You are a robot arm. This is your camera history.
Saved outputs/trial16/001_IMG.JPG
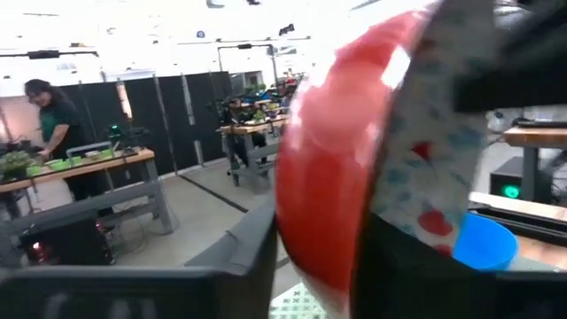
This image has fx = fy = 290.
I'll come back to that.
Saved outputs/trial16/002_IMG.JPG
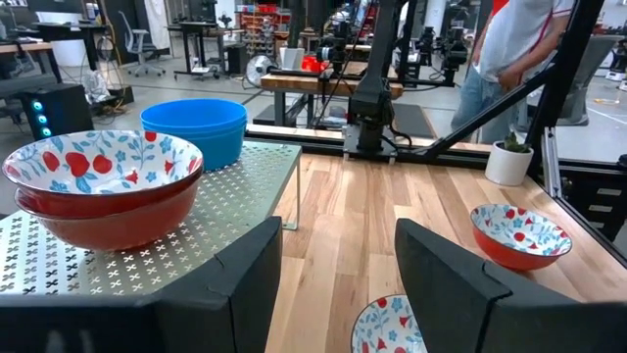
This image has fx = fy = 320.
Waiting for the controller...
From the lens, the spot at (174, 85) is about 5.1 m away.
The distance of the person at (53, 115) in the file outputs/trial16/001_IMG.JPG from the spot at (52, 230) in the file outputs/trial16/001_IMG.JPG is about 1.4 m.
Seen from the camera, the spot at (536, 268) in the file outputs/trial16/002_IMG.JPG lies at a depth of 0.4 m.
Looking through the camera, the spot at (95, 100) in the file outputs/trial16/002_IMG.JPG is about 3.9 m away.
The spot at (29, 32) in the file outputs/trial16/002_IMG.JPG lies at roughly 3.7 m from the camera.
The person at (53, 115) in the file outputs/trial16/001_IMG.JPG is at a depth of 2.9 m.
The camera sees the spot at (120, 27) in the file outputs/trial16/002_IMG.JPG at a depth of 4.8 m.
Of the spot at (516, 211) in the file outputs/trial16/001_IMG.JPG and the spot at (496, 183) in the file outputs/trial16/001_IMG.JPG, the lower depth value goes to the spot at (516, 211) in the file outputs/trial16/001_IMG.JPG.
